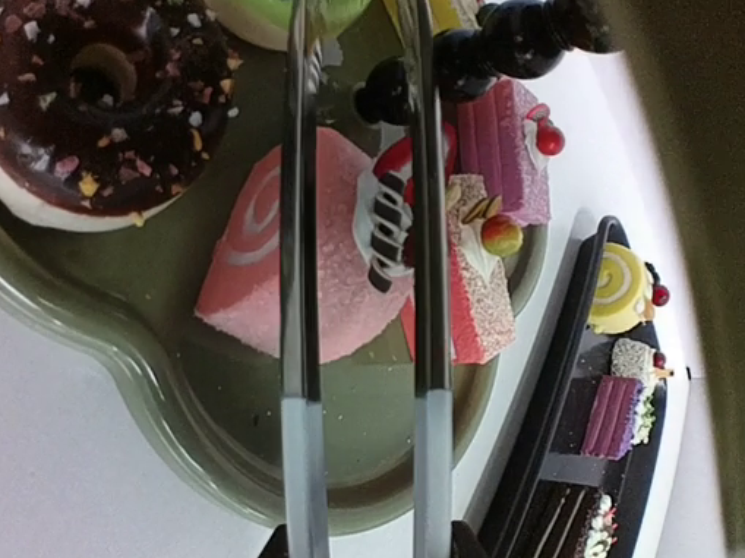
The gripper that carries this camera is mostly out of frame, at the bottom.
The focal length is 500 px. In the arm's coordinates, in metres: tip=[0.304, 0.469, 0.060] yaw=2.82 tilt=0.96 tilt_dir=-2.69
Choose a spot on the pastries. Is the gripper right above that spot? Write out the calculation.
Pastries: at (262, 268)
Spot straight below the gripper: (244, 500)
Error right in the image: about -0.007 m (as if seen from straight overhead; perspective puts the point's pixel right of the landing spot)
Error up in the image: about 0.061 m
Image right, in the arm's axes = (cos(yaw), sin(yaw)) = (cos(2.82), sin(2.82)) = (-0.949, 0.316)
Image up, in the arm's axes = (-sin(yaw), cos(yaw)) = (-0.316, -0.949)
Move = error right * image right + error up * image up = -0.007 * (-0.949, 0.316) + 0.061 * (-0.316, -0.949) = (-0.013, -0.060) m
Goal = tip + move = (0.304, 0.469) + (-0.013, -0.060) = (0.291, 0.409) m
Distance to move = sqrt((-0.013)^2 + (-0.060)^2) = 0.061 m
Lined up (within 0.02 m)? 0.061 >= 0.02, so no
